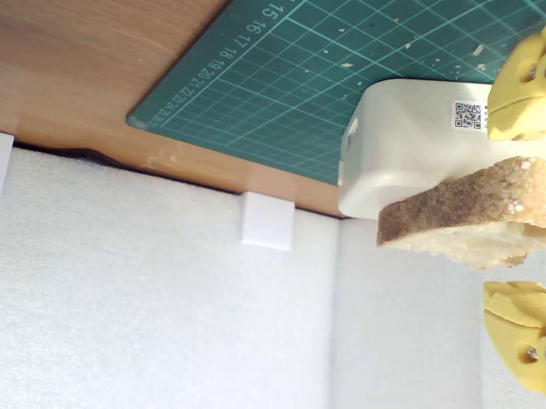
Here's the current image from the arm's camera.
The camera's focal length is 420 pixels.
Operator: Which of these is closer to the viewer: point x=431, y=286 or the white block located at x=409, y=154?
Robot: The white block located at x=409, y=154
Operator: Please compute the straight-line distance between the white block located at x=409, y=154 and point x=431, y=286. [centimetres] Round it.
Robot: 32 centimetres
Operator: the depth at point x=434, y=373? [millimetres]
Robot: 481 millimetres
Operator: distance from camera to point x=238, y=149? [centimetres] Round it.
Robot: 40 centimetres
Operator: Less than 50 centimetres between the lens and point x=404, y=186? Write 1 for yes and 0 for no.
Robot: 1
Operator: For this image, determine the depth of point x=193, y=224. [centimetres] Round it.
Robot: 53 centimetres
